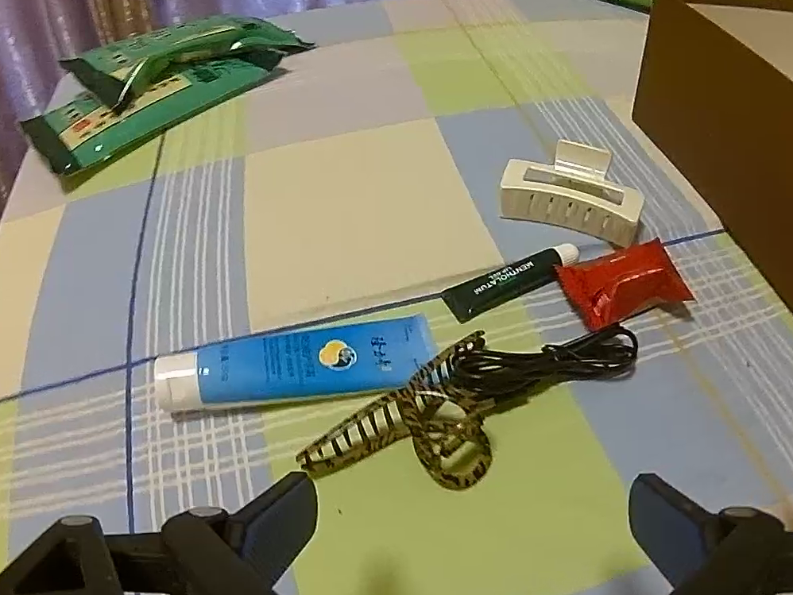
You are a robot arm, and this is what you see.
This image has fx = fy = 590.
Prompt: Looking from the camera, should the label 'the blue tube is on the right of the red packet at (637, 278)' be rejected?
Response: yes

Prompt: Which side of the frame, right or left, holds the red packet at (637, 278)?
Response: right

